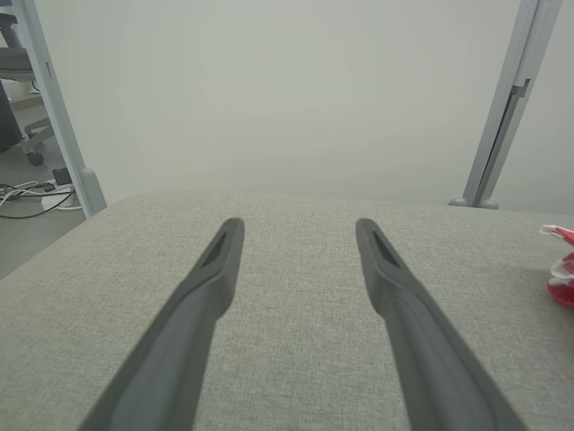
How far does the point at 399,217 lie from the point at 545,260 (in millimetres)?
152

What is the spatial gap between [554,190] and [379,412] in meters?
0.72

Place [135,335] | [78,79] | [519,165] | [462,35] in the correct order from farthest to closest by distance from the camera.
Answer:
[78,79] > [519,165] > [462,35] > [135,335]

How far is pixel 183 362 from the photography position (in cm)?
6.3

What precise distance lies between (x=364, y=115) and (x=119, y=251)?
510 mm

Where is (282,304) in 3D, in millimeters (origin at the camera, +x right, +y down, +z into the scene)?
(-3, 71, 237)

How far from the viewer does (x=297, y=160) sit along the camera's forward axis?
2.269 feet

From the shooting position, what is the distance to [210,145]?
2.353 feet

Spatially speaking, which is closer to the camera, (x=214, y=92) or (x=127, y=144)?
(x=214, y=92)

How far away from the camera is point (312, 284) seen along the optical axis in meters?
0.26

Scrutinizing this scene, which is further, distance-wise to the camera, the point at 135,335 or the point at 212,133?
the point at 212,133

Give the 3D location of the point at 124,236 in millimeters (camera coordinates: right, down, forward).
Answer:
(-182, 23, 342)

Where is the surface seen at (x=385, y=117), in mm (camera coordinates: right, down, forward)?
(208, -207, 597)

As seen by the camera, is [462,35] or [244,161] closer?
[462,35]

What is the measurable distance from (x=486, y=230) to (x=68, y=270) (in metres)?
0.45

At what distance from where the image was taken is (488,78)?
520mm

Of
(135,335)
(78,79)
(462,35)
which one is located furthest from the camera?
(78,79)

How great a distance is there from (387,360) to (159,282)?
0.20m

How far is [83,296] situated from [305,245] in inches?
7.93

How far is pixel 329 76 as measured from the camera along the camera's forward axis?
1.905ft

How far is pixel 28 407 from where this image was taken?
180 millimetres

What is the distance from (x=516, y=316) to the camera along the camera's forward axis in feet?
0.69

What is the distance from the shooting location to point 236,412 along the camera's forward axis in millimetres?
173
